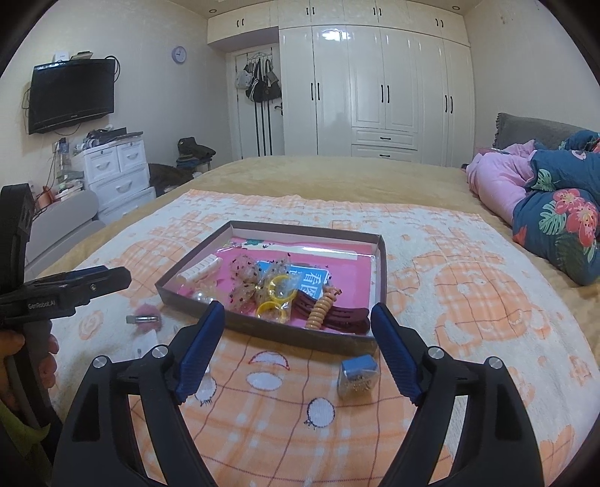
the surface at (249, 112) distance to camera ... 2923 millimeters
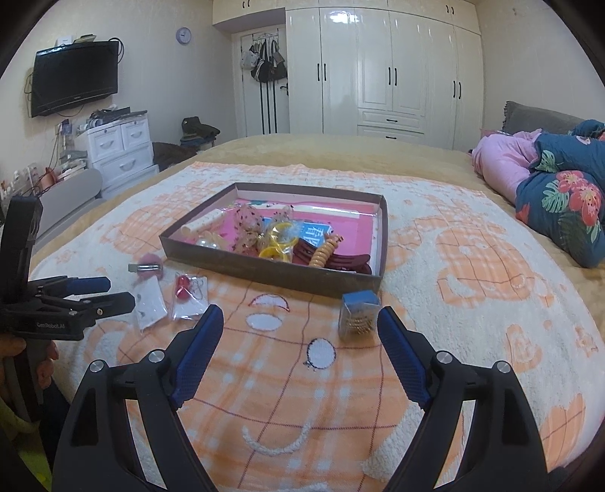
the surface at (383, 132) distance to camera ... 2280 millimeters
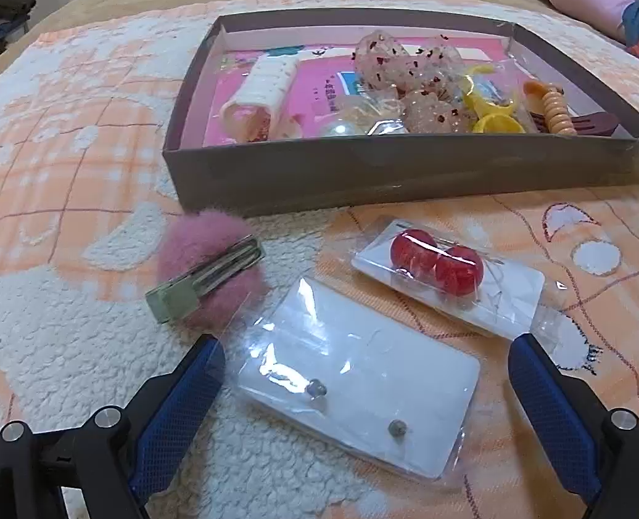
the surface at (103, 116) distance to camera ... 231 millimeters
